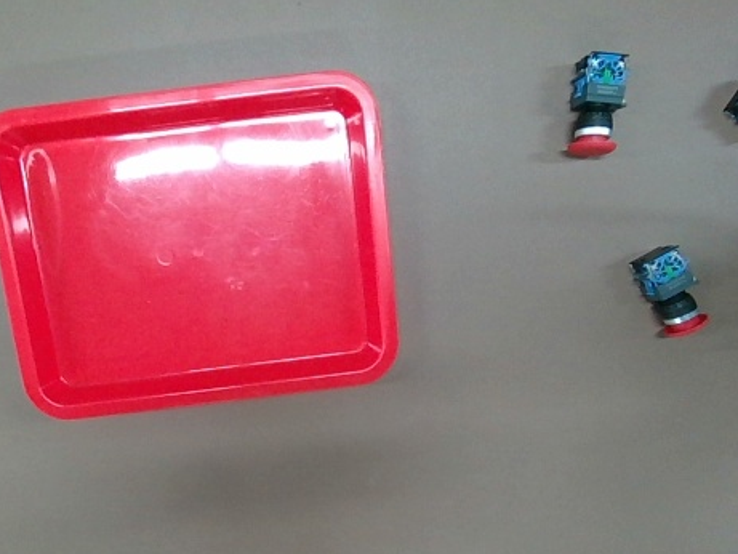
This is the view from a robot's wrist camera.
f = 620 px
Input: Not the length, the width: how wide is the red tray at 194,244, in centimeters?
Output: About 33.2 centimetres.
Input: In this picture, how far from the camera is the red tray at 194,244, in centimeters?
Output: About 55.1 centimetres.
